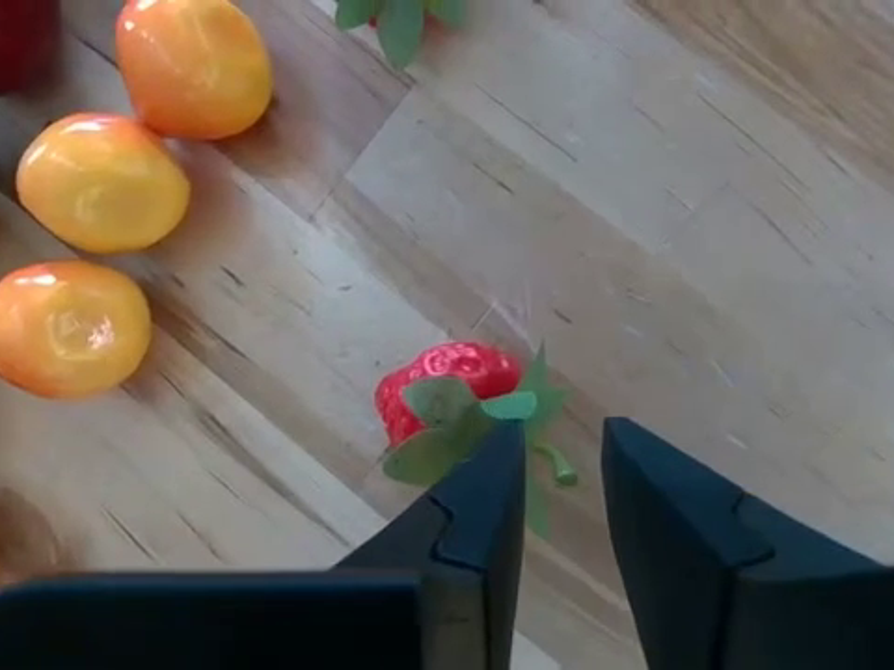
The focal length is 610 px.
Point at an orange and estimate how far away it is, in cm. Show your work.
Position in the image: (99, 181)
Edges: (54, 234), (154, 134)
Span in pixels = sqrt((154 - 54)^2 + (234 - 134)^2) = 141 px
Real span: about 3.0 cm
Distance from the camera = focal length * real span / span in pixels = 610 * 3.0 / 141 = 13.0 cm
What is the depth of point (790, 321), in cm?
13.6
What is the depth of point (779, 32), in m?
0.138
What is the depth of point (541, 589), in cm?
14.0
